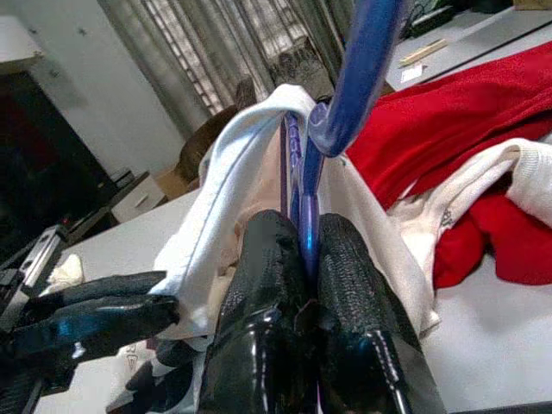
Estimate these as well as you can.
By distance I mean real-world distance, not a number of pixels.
The vector from the point at (318, 278) to the point at (533, 271) has a length of 244 millimeters.
The picture puts the point at (107, 314) at a depth of 155 millimeters.
The camera is separated from the point at (533, 271) by 242 millimeters.
From the viewpoint, the point at (433, 185) is farther than the point at (318, 278) by approximately 217 millimeters.
In this image, the depth of the point at (490, 277) is roughly 267 millimeters.
